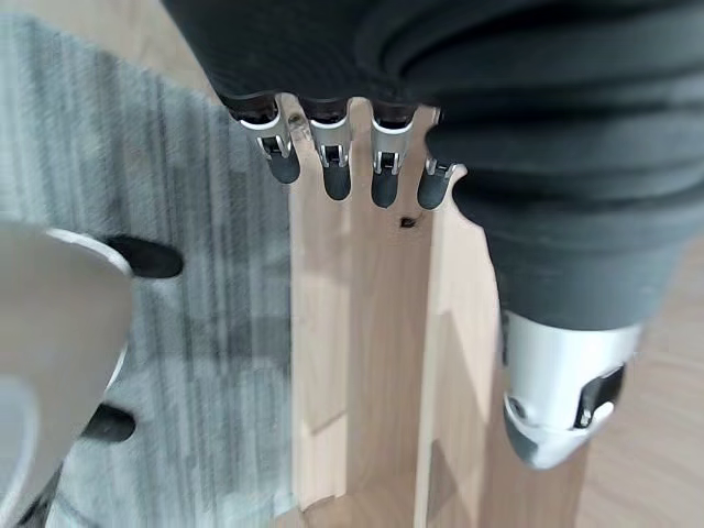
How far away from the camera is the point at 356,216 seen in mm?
650

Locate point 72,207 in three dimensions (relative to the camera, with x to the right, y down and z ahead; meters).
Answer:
(-0.431, -0.114, 0.518)

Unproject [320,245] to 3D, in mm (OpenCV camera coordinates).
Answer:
(-72, -69, 633)

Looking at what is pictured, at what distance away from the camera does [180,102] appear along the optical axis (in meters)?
0.55

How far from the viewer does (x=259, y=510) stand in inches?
29.41

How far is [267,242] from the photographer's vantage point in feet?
2.14

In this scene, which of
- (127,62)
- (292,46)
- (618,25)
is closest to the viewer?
(618,25)

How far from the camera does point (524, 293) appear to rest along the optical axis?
0.194ft

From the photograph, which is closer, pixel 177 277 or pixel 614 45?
pixel 614 45

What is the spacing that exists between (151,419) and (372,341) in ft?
1.41

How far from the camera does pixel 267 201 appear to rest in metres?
0.64

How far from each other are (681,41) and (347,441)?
0.79 m

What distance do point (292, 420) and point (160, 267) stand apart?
1.337 ft

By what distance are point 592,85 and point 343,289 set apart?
2.073ft

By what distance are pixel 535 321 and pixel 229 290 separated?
639 millimetres

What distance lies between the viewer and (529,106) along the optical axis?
0.150 feet

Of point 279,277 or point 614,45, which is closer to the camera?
point 614,45

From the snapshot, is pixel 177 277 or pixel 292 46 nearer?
pixel 292 46

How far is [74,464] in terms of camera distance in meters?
0.58

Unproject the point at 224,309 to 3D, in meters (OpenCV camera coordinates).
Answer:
(-0.251, 0.049, 0.641)

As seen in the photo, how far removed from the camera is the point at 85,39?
469mm

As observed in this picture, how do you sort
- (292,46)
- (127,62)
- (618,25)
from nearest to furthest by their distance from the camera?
(618,25) < (292,46) < (127,62)

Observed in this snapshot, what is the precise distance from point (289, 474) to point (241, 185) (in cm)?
61.6
